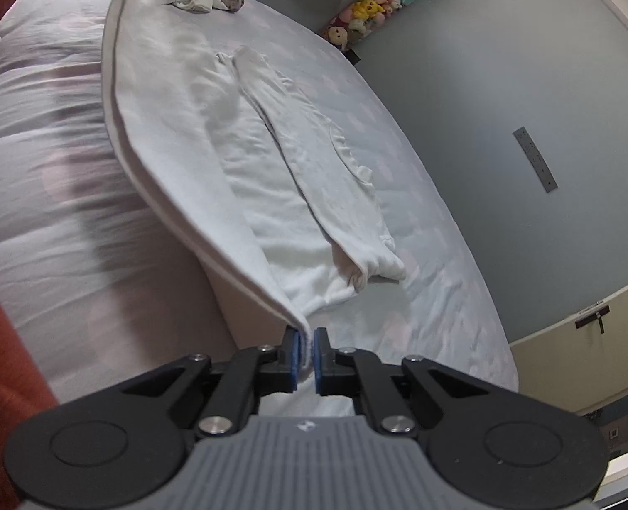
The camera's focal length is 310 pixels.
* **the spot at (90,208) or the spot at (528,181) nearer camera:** The spot at (90,208)
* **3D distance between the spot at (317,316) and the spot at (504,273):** 182.2 cm
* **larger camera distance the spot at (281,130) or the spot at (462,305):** The spot at (462,305)
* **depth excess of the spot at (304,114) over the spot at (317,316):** 20.0 cm
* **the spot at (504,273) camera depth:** 171.4 cm
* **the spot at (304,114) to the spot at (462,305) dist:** 62.3 cm
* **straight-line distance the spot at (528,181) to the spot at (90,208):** 206.4 cm
